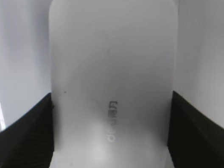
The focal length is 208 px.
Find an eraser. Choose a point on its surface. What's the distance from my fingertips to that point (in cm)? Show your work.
Where the fingertips would meet: pixel (111, 105), depth ≈ 12.1 cm
Eraser: pixel (112, 78), depth ≈ 9.7 cm
Forward = object depth - fingertip depth = 9.7 - 12.1 = -2.4 cm
Right of the fingertips ≈ 0.1 cm
Down from the fingertips ≈ -1.8 cm
Straight-line distance = √(forward² + right² + down²) = √((-2.4)² + 0.1² + (-1.8)²) = 3.0 cm
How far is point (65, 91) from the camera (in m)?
0.099
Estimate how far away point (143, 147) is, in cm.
10.4
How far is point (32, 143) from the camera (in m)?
0.079
